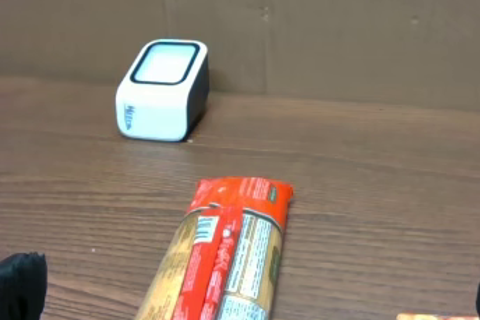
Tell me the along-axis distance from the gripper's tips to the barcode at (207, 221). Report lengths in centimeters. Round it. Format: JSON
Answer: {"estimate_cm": 20}
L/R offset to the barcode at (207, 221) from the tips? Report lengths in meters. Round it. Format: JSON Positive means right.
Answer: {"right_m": -0.04}
